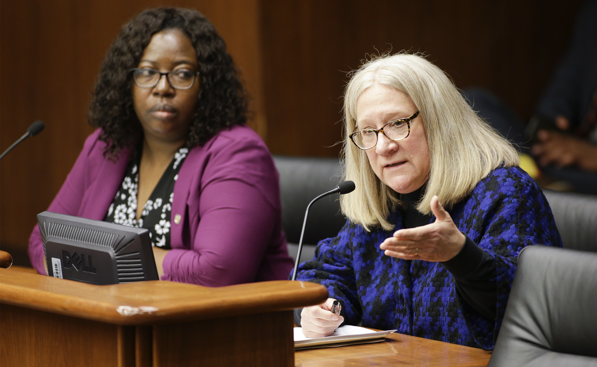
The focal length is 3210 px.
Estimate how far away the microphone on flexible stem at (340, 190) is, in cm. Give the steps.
Endpoints: (354, 183), (291, 279)
Real span ~ 19.0 cm
Span in the image = sqrt((354 - 291)**2 + (279 - 183)**2) = 115 px
Depth = focal length * real span / span in the image = 3210 * 19.0 / 115 = 530.3 cm
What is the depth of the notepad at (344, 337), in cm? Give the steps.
Endpoints: (293, 334), (396, 330)
Real span ~ 16.8 cm
Span in the image = sqrt((396 - 293)**2 + (334 - 330)**2) = 103 px
Depth = focal length * real span / span in the image = 3210 * 16.8 / 103 = 523.6 cm
